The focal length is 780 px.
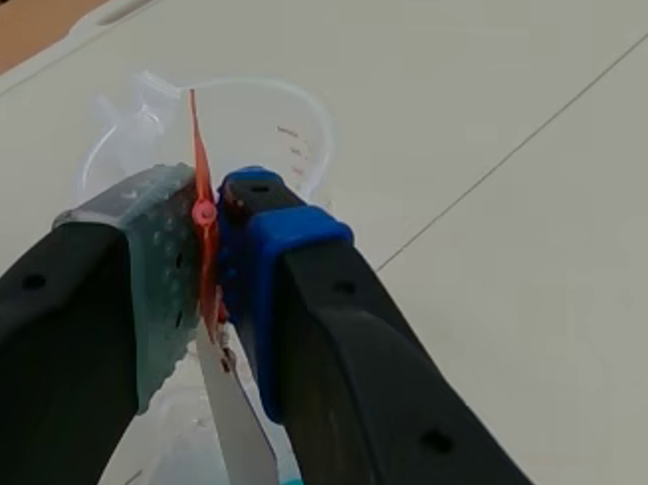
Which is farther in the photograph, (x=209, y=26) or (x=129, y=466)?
(x=209, y=26)

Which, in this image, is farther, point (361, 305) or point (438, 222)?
point (438, 222)

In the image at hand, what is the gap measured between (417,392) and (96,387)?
4.4 cm

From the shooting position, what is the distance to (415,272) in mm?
342

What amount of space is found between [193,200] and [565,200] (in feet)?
0.874

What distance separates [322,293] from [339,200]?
0.928 ft

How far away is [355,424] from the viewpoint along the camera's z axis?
71 mm

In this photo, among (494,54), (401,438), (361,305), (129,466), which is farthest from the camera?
(494,54)

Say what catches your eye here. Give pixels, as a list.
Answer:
- orange handle (199, 147)

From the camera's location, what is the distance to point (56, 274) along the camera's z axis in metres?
0.091

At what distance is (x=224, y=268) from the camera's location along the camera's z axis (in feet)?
0.406

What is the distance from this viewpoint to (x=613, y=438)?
290 mm

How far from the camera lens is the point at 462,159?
1.244 feet

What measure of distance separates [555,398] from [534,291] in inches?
1.89

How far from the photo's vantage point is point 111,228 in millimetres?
102

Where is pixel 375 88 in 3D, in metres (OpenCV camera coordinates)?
(0.028, -0.084, 0.419)

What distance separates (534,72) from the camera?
412 mm

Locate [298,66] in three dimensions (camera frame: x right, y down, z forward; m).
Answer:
(-0.015, -0.101, 0.437)
